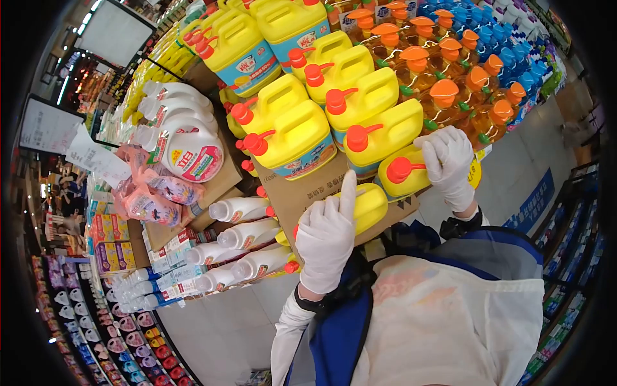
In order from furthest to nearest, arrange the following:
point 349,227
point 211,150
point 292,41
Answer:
1. point 211,150
2. point 292,41
3. point 349,227

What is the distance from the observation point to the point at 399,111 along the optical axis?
0.844 ft

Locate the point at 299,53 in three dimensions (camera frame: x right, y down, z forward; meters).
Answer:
(-0.027, -0.274, 0.328)

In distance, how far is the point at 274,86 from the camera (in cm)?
31.3

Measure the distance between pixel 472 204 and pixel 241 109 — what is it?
45.9 cm

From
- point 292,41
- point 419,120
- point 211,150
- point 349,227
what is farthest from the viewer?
point 211,150

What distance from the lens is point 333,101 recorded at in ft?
0.943

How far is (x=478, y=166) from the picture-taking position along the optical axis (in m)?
0.424

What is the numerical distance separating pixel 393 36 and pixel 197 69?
738 mm

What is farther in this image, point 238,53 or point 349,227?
point 238,53

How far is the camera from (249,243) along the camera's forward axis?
21.16 inches

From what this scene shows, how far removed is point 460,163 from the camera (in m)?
0.209

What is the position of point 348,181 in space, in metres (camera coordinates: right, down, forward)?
(0.045, -0.011, 0.250)

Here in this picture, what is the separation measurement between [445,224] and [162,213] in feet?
2.523

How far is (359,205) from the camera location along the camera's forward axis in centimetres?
24.5

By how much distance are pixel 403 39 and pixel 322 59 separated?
0.668ft

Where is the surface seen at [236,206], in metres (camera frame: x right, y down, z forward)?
(-0.222, 0.048, 0.544)

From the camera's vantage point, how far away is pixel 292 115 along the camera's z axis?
29.4 centimetres

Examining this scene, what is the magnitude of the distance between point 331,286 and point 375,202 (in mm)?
140

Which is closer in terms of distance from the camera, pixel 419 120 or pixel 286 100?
pixel 419 120

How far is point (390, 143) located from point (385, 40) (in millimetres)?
216

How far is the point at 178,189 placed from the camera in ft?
1.626

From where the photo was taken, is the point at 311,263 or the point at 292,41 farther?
the point at 292,41
